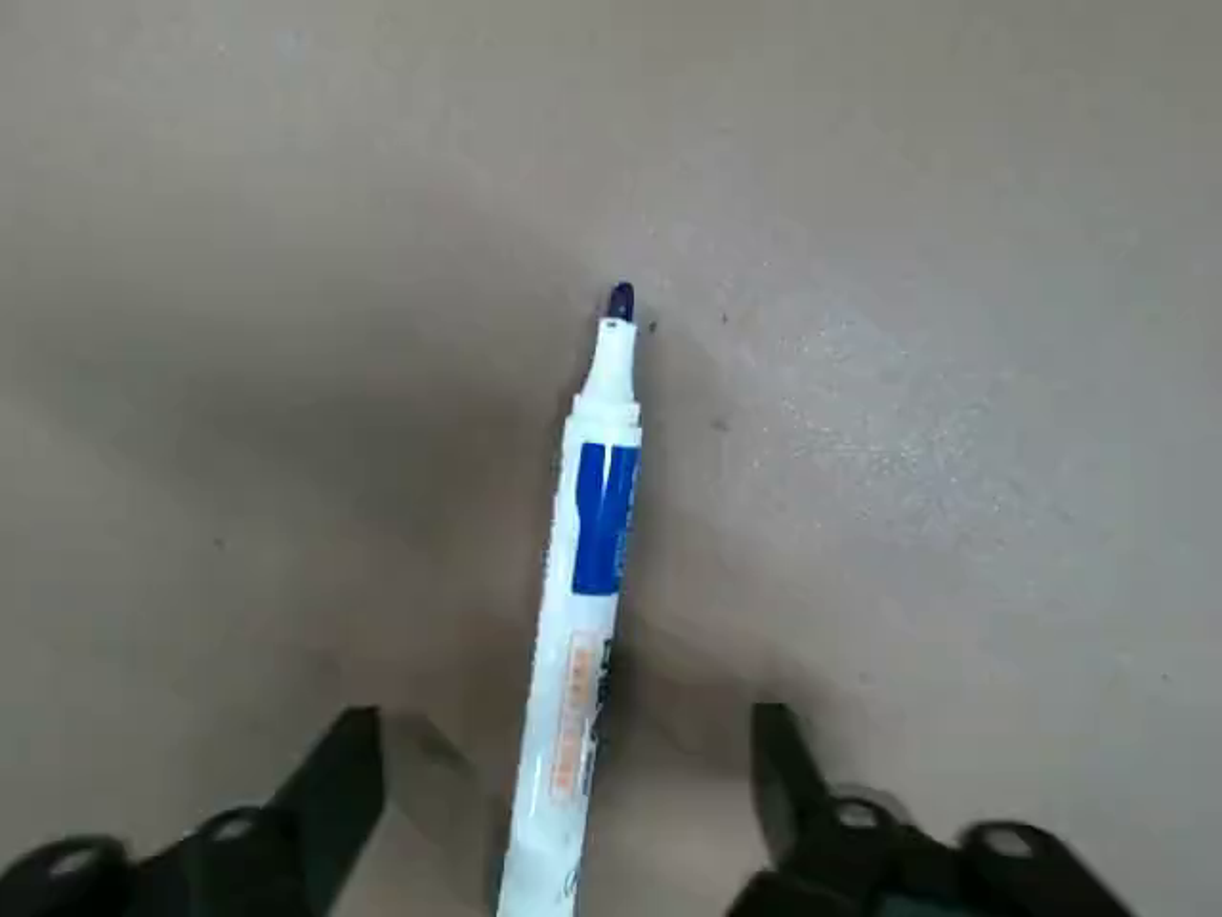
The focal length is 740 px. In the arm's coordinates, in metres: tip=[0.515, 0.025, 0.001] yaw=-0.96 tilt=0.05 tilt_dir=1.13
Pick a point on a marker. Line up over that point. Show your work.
Marker: at (581, 631)
Where the gripper would land: (572, 720)
Error right in the image ≈ 0.002 m
Error up in the image ≈ 0.024 m
Image right, in the arm's axes = (cos(yaw), sin(yaw)) = (cos(-0.96), sin(-0.96)) = (0.574, -0.819)
Image up, in the arm's axes = (-sin(yaw), cos(yaw)) = (0.819, 0.574)
Move = error right · image right + error up · image up = 0.002 · (0.574, -0.819) + 0.024 · (0.819, 0.574) = (0.021, 0.012) m
Goal = tip + move = (0.515, 0.025) + (0.021, 0.012) = (0.536, 0.037) m
Length of the move = √(0.021² + 0.012²) = 0.024 m
Lined up already (within 0.02 m)? 0.024 ≥ 0.02, so no
